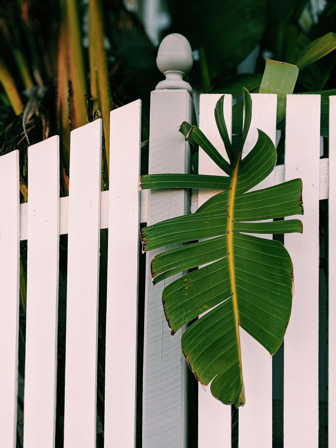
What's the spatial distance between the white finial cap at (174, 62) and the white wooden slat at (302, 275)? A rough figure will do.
The white finial cap at (174, 62) and the white wooden slat at (302, 275) are 0.54 meters apart.
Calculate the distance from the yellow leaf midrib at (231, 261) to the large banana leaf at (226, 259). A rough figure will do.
distance from the yellow leaf midrib at (231, 261) to the large banana leaf at (226, 259) is roughly 0.01 meters
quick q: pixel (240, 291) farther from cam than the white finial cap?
no
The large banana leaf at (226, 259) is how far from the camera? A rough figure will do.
The camera depth at the large banana leaf at (226, 259) is 0.82 meters.
